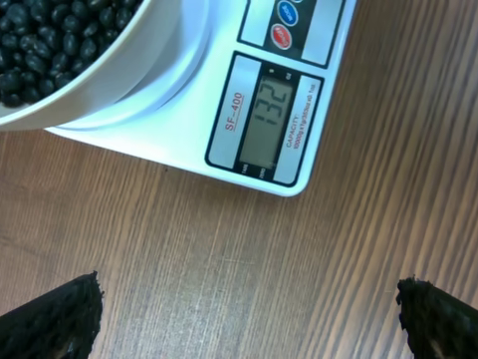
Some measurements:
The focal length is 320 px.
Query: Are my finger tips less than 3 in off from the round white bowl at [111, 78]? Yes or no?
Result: No
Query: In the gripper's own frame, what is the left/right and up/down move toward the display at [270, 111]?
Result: Right: 0.3 in, up: 1.0 in
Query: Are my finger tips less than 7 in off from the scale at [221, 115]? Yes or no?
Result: Yes
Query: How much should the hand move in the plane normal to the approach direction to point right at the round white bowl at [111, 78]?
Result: Left: 2.1 in, up: 2.1 in
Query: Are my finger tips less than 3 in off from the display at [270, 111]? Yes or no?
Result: No
